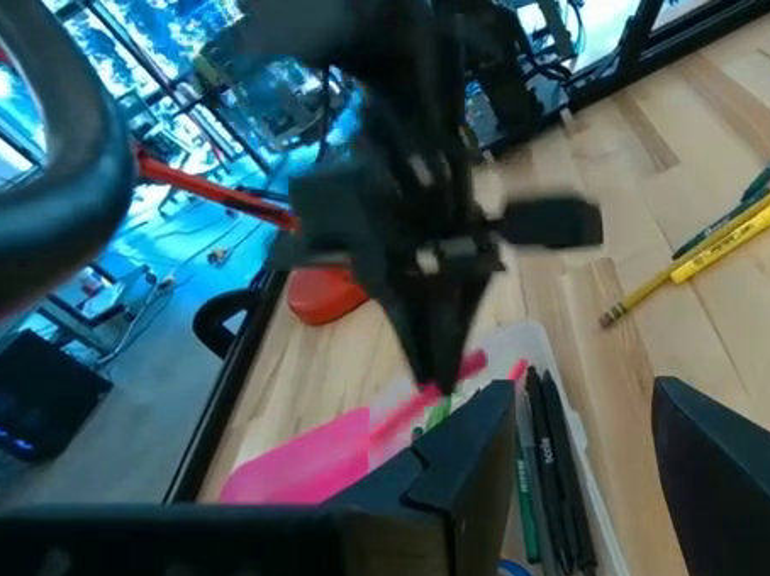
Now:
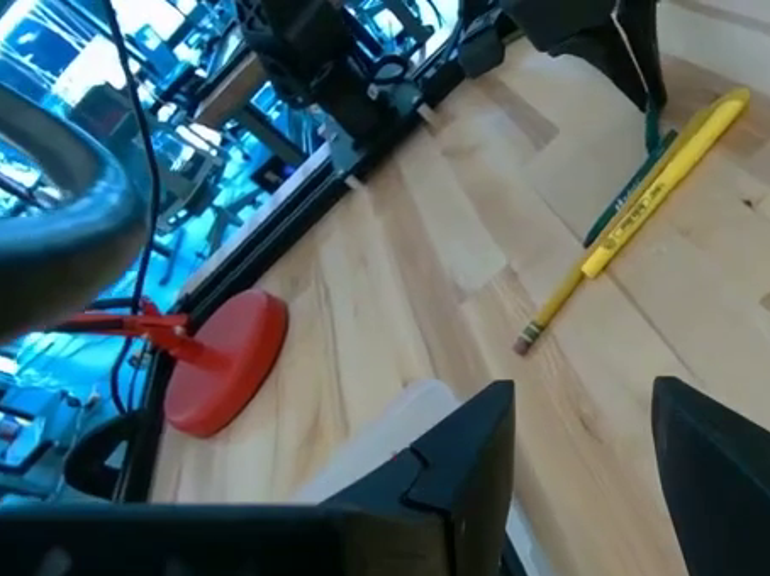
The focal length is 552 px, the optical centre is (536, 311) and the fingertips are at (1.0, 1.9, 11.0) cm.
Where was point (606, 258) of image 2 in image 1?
[693, 271]
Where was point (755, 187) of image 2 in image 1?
out of view
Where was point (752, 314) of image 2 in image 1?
out of view
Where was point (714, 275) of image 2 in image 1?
out of view
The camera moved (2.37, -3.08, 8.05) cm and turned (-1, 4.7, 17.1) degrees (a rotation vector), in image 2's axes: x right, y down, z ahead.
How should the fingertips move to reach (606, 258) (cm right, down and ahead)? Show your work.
In image 1: (693, 271)
Lens distortion: small
With the camera's turn undone = (693, 271) rotated by (1, -4.7, -17.1) degrees = (626, 225)
Disparity in y = 225 - 258 = -33 px
Pixels from centre = 225 - 311 = -86 px
Depth = (focal length * move down - pixels from centre * move ahead) / disparity = (552 * (-3.08) - (-86) * 8.05) / (-33) = (-1700.16 - (-692.3)) / (-33) = -1007.86 / (-33) = 30.5 cm
Right of the camera = (x - centre x) * depth / focal length = (606 - 536) * 30.5 / 552 = 3.9 cm
Down from the camera = (y - centre y) * depth / focal length = (258 - 311) * 30.5 / 552 = -2.9 cm
Offset = (right, down, depth) - fingertips = (3.9, -2.9, 30.5) - (1.0, 1.9, 11.0) = (2.9, -4.8, 19.5) cm
Between the fingers? no
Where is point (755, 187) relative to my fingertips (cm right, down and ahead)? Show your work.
In image 1: out of view, so can't triangulate
Depth by eye ~ 27.9 cm
Right of the camera = (x - centre x) * depth / focal length = (755 - 536) * 27.9 / 552 = 11.1 cm
Down from the camera = (y - centre y) * depth / focal length = (187 - 311) * 27.9 / 552 = -6.3 cm
Offset = (right, down, depth) - fingertips = (11.1, -6.3, 27.9) - (1.0, 1.9, 11.0) = (10.1, -8.2, 16.9) cm
Between the fingers? no
